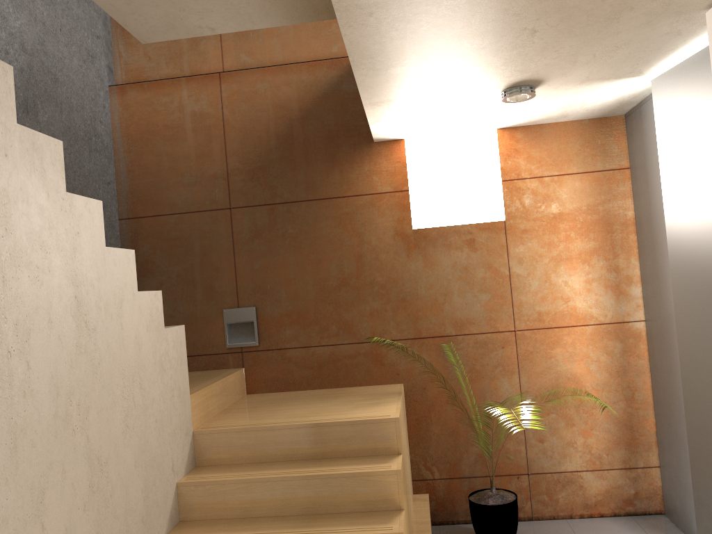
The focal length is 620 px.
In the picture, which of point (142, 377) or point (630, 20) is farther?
point (142, 377)

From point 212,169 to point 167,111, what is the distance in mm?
515

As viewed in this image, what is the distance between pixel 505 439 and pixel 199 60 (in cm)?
324

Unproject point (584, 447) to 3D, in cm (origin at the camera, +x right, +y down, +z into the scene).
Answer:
(145, 114, 391)

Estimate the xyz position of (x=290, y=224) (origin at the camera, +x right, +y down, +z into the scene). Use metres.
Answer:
(-0.43, -0.28, 4.12)

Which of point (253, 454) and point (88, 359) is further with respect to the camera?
point (253, 454)

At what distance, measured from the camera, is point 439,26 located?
2305 mm

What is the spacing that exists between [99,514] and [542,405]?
8.97ft

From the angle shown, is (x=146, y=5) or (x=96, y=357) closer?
(x=96, y=357)

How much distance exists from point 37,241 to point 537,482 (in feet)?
10.7

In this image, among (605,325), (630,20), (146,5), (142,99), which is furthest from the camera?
(142,99)

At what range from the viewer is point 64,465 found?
2.01 meters

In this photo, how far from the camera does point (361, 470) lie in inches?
111

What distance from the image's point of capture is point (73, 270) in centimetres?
217

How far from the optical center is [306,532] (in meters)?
2.61

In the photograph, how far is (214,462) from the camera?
3.12m

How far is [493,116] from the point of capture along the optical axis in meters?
3.69

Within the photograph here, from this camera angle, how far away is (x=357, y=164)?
13.4 feet

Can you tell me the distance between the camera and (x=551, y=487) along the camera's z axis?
12.9ft

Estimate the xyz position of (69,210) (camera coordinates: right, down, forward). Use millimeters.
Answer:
(-1014, -200, 2179)

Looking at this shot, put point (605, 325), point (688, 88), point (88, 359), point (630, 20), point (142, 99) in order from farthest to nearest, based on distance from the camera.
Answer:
1. point (142, 99)
2. point (605, 325)
3. point (688, 88)
4. point (630, 20)
5. point (88, 359)

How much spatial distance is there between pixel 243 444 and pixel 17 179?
174 cm

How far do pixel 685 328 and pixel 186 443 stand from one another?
251cm
